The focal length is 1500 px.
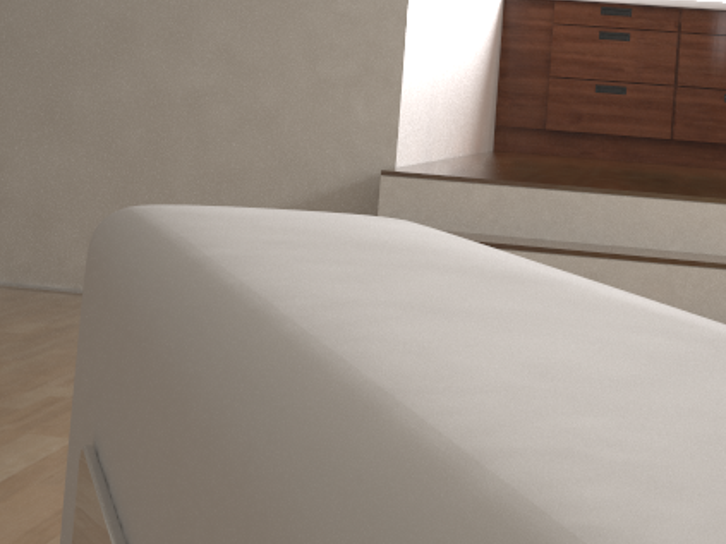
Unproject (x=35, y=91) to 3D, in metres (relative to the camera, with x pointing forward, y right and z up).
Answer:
(4.59, -1.00, 0.55)

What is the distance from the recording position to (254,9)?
14.6ft

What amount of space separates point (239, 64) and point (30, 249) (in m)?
0.85

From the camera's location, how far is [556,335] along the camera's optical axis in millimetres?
345

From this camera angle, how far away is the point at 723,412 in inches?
10.5

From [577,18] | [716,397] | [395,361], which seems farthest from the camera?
[577,18]

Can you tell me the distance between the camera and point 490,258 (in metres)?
0.52

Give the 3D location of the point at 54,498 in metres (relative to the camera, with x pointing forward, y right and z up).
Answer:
(2.38, -0.46, -0.33)

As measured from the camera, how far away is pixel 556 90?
7.23 m

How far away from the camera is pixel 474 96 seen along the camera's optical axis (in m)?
6.33

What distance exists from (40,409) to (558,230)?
1.64 meters

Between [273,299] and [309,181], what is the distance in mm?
4088

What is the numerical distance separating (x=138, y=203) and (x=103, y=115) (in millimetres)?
285

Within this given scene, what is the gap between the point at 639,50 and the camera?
23.4 feet

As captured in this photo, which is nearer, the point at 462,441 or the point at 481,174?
the point at 462,441

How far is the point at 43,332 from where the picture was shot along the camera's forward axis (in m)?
3.88

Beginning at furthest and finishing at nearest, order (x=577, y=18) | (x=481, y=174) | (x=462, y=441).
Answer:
1. (x=577, y=18)
2. (x=481, y=174)
3. (x=462, y=441)

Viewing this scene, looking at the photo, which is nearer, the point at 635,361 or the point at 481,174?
the point at 635,361

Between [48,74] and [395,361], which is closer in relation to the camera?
[395,361]

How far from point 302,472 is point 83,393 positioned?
0.36 metres

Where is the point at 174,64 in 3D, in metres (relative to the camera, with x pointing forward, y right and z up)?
(4.51, -0.57, 0.62)

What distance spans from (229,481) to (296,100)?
4.19 m

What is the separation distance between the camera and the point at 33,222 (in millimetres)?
4630
